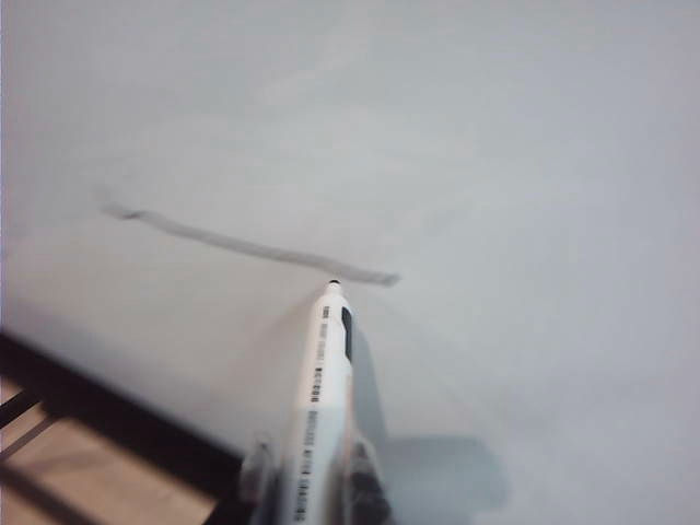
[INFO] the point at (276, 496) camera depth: 3 inches
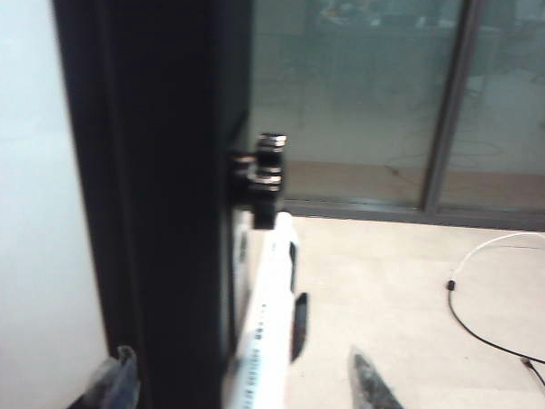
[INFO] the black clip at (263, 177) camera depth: 3 inches
